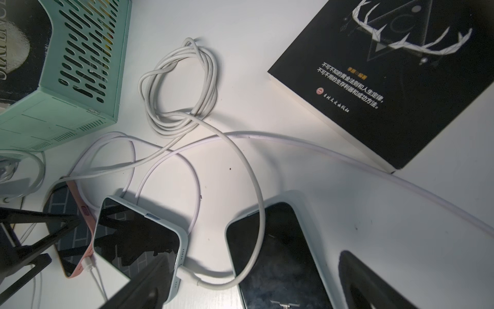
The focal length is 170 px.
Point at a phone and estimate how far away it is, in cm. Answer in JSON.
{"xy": [134, 236], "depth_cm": 20.6}
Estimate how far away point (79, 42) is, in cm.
25.8
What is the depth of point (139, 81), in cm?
25.5
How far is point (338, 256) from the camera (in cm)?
14.0
